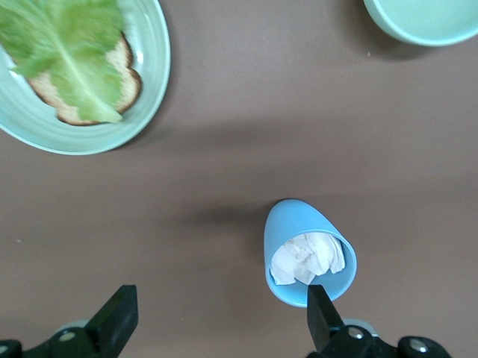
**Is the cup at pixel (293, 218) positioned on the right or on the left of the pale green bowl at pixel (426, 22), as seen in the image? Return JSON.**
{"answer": "left"}

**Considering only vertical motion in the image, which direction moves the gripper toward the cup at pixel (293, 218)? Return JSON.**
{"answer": "up"}

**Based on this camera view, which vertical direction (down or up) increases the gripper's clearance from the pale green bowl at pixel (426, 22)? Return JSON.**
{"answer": "down"}

